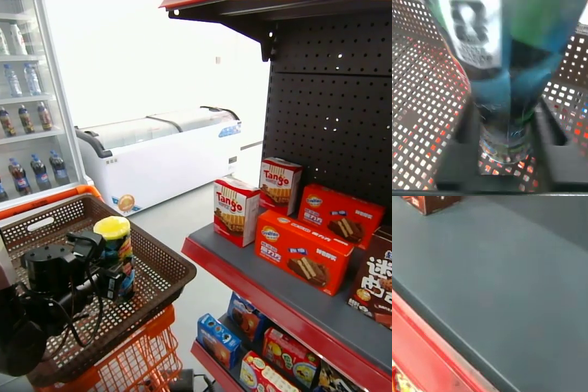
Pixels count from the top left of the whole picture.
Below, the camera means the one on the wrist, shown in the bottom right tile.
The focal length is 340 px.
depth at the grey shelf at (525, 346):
203 millimetres
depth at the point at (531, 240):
269 millimetres
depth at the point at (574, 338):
206 millimetres
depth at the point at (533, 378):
189 millimetres
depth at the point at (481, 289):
233 millimetres
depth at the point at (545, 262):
251 millimetres
